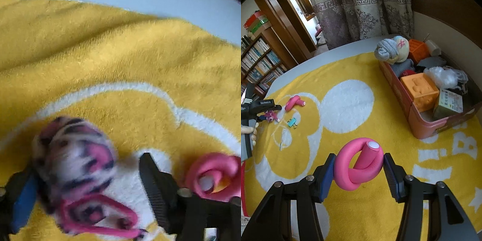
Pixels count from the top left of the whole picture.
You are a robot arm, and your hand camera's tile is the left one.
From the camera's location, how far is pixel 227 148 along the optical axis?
0.159m

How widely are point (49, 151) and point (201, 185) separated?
0.107 meters

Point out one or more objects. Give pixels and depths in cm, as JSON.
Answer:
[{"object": "pink leopard-print pouch", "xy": [75, 163], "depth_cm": 8.4}, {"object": "blanket", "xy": [89, 63], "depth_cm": 13.8}]

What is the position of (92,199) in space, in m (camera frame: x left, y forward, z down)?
(0.014, 0.093, 0.042)

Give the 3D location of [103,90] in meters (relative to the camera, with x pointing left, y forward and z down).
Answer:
(0.012, 0.140, -0.023)

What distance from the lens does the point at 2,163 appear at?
0.354 ft

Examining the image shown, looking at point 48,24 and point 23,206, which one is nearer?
point 23,206

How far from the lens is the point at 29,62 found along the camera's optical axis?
0.131 m

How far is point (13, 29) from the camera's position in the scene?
0.447ft

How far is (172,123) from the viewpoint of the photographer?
0.490 feet

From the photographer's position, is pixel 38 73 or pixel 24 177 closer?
pixel 24 177

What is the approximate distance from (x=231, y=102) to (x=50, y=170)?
184 millimetres

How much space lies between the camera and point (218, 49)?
0.195 meters

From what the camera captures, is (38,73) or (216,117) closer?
(38,73)

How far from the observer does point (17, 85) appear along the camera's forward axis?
0.390ft

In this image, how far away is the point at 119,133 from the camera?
0.135 meters

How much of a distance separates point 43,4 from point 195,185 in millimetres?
214

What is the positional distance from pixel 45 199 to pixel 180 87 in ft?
0.453
